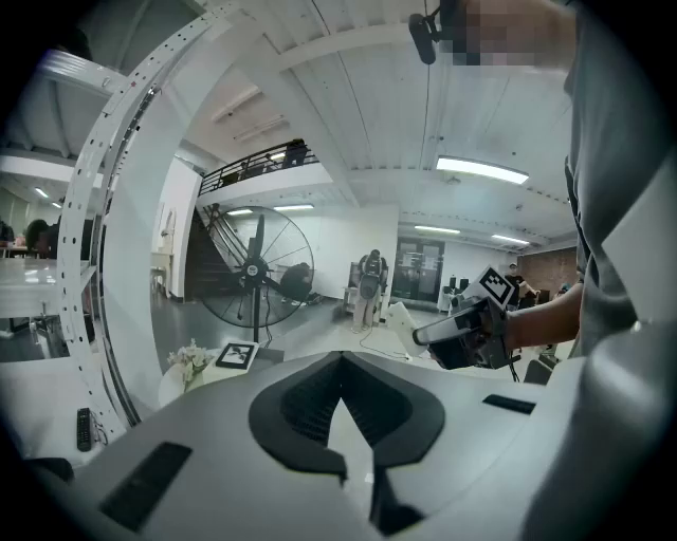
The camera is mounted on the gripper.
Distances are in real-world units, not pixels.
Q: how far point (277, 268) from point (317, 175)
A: 2.60 m
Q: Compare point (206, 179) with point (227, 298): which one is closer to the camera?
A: point (227, 298)
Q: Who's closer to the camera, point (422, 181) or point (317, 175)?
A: point (422, 181)
